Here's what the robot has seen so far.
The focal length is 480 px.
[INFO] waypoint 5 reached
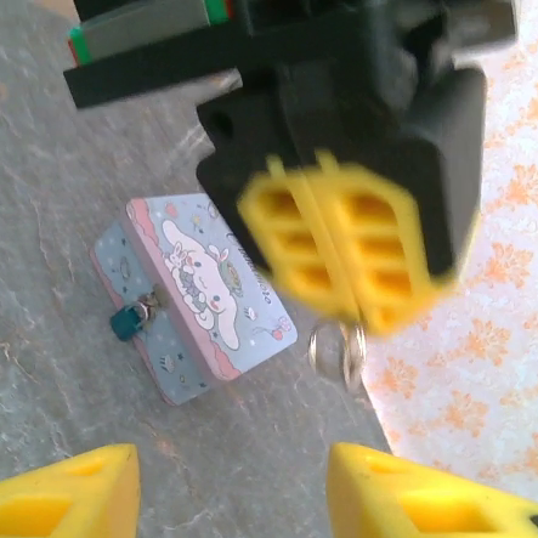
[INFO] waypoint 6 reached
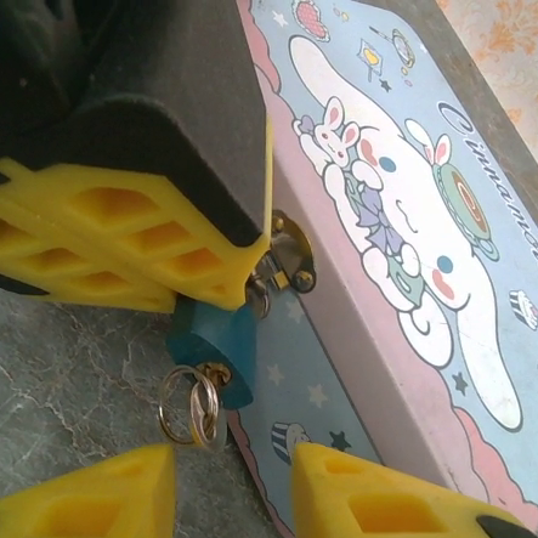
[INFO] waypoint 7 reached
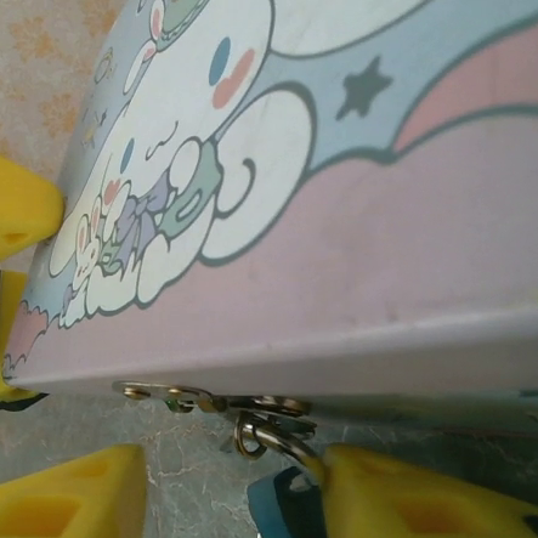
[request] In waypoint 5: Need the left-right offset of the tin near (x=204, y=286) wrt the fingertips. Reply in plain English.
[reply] The lateral shift required before the jaws line up with the tin near (x=204, y=286) is 25 millimetres left.
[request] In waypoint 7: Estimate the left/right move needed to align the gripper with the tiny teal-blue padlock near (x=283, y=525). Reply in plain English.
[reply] Compared with the fingertips, the tiny teal-blue padlock near (x=283, y=525) sits off to the side by 10 millimetres right.
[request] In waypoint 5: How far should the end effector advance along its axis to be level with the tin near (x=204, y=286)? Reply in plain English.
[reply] The approach depth from the fingertips to the tin near (x=204, y=286) is about 304 millimetres.
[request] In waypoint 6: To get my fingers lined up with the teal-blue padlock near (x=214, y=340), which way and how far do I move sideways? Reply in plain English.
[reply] The lateral move that lines the hand up with the teal-blue padlock near (x=214, y=340) is 4 millimetres left.
